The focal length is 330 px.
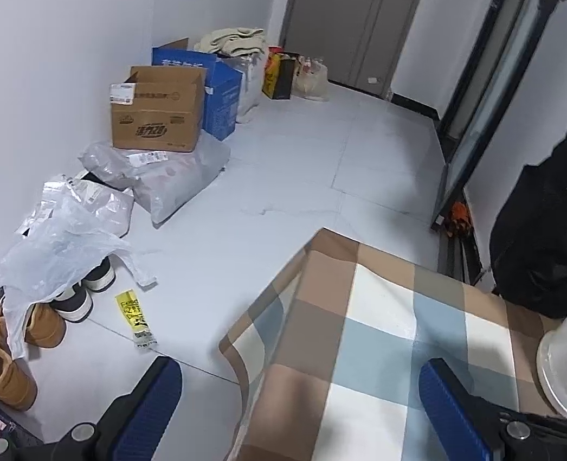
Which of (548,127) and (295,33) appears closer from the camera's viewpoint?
(548,127)

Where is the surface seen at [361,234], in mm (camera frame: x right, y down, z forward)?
(242, 9, 1025)

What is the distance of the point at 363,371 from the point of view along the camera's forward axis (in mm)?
229

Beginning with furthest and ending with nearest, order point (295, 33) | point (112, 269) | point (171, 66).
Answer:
1. point (295, 33)
2. point (171, 66)
3. point (112, 269)

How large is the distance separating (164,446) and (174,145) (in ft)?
2.58

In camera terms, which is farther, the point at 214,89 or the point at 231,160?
the point at 231,160

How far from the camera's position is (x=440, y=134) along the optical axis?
6.299 ft

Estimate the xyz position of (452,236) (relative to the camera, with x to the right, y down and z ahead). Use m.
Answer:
(0.584, 0.008, 1.059)

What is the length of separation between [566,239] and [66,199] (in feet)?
3.25

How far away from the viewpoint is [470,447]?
2.39 inches

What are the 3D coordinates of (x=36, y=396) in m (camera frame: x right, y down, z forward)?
(-0.511, 0.311, 0.478)

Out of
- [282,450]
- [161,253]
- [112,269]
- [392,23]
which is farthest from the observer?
[392,23]

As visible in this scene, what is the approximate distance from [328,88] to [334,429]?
2.23 meters

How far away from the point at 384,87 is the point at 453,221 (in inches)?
59.83

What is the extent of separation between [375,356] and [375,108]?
2044mm

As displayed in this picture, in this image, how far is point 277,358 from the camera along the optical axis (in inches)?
8.88

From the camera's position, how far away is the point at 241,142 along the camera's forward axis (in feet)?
4.29

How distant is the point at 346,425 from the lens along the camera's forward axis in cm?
19.5

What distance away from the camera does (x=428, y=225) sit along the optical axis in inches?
44.70

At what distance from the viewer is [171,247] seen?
2.748ft

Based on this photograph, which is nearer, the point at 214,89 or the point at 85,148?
the point at 85,148

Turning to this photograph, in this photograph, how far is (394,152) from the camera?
1546 millimetres

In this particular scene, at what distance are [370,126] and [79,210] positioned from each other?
1.52m
